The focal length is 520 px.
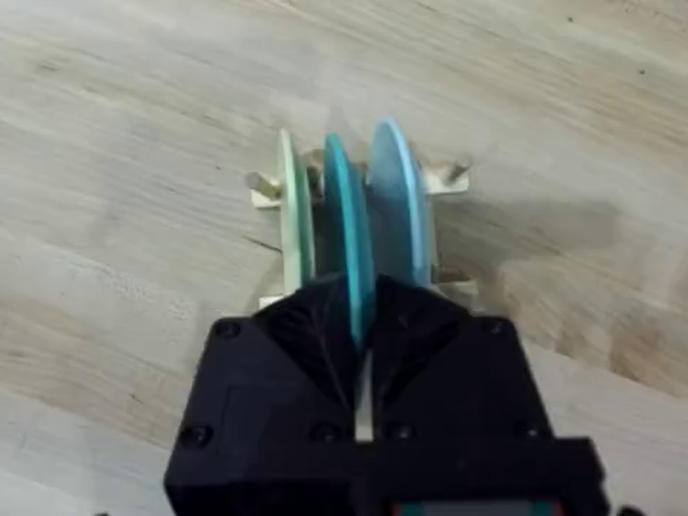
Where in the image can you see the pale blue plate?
(399, 201)

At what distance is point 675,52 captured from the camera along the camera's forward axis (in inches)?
12.28

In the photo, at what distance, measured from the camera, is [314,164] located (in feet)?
1.035

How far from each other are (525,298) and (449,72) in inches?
5.72

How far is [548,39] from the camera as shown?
0.314 metres

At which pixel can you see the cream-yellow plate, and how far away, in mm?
(293, 212), 214 mm

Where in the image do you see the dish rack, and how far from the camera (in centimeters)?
[270, 187], 29.7 centimeters

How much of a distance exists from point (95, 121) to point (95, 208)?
0.054 metres

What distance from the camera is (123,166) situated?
0.323 meters

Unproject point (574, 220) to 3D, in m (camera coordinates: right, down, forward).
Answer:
(0.139, -0.023, 0.314)

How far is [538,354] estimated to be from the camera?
1.031 feet

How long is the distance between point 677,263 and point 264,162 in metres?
0.257

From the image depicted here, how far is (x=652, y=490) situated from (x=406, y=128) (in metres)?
0.265

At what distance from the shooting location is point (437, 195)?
0.308 meters

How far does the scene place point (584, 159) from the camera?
0.314 metres

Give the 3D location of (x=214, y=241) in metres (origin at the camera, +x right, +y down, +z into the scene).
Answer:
(-0.079, -0.010, 0.321)

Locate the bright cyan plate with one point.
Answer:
(344, 215)

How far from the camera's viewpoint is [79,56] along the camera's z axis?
0.324 meters
